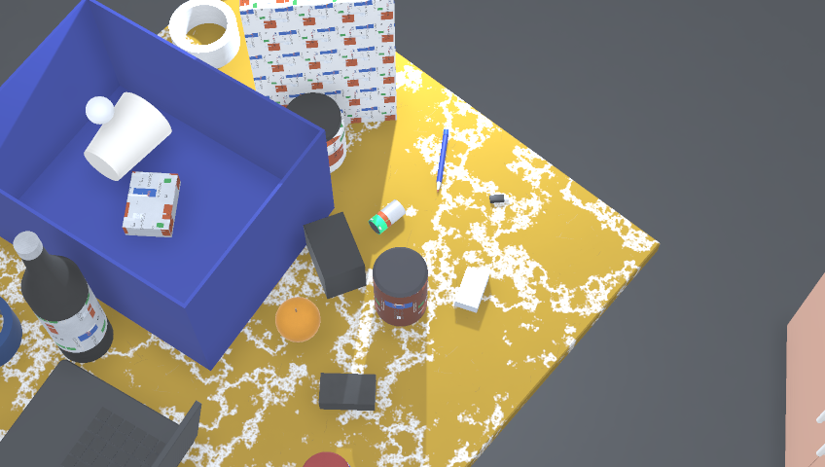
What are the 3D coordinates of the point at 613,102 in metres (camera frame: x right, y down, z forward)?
(0.462, -0.301, 2.875)

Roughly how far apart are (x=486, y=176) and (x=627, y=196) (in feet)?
3.24

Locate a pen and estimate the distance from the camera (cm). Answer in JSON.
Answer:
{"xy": [442, 158], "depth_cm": 185.3}

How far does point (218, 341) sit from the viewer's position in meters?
1.68

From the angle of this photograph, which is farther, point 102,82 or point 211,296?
point 102,82

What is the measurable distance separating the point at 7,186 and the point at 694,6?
1807 mm

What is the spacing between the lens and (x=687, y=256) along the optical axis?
2.70 meters

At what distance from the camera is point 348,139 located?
6.157ft

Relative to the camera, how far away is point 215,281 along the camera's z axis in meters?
1.56

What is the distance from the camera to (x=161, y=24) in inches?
116.98

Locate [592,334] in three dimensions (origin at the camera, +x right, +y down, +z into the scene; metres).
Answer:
(0.379, 0.211, 2.621)

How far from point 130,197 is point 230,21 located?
32.2 centimetres

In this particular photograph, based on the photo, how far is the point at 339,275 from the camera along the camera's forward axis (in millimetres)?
1707

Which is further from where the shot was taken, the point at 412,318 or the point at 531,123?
the point at 531,123

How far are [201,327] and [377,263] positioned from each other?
9.70 inches

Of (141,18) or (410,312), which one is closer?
(410,312)

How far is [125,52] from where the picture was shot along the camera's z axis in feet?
5.89

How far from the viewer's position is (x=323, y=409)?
5.538 ft
